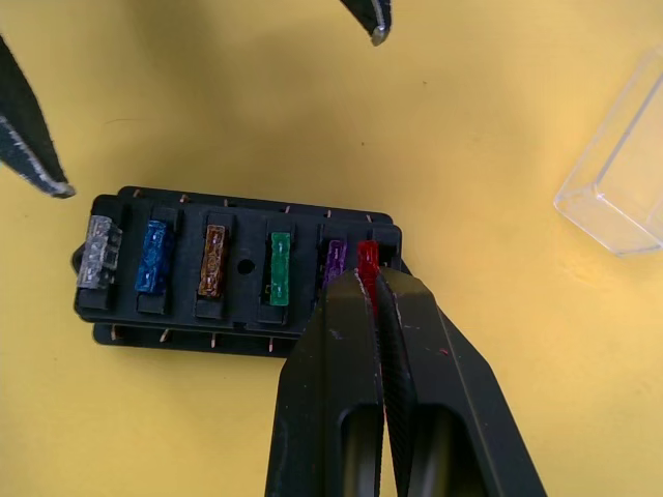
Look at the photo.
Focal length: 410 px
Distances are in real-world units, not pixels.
What's the spatial distance between pixel (121, 236) and pixel (94, 221)? 8 millimetres.
Looking at this photo, what's the depth of pixel (94, 221)? 111 millimetres.
Please compute the straight-line distance between pixel (135, 331) and pixel (110, 162). 60 millimetres.
camera to pixel (121, 236) distance pls 116 millimetres.
